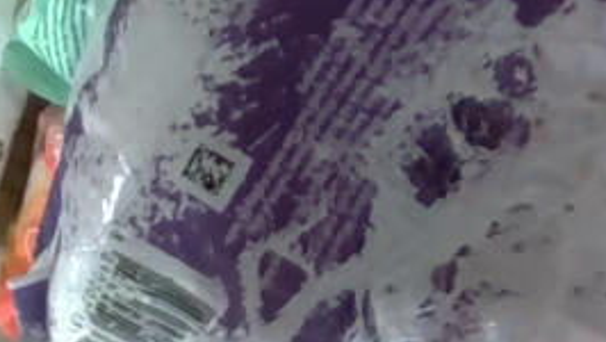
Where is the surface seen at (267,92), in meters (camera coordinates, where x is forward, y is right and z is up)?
(0.103, -0.005, 0.011)

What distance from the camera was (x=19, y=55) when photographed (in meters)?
0.174

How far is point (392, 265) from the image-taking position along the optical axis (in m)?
0.107

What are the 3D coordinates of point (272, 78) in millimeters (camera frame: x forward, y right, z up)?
(102, -5, 13)

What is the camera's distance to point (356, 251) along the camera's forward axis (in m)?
0.107

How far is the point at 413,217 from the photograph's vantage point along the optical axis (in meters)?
0.105

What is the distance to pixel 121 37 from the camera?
107mm

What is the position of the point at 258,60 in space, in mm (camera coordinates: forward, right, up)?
(102, -6, 15)

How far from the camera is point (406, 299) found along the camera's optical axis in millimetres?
107

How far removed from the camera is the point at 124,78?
108 millimetres

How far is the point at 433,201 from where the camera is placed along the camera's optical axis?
10.4 centimetres

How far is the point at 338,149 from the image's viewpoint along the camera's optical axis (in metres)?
0.103
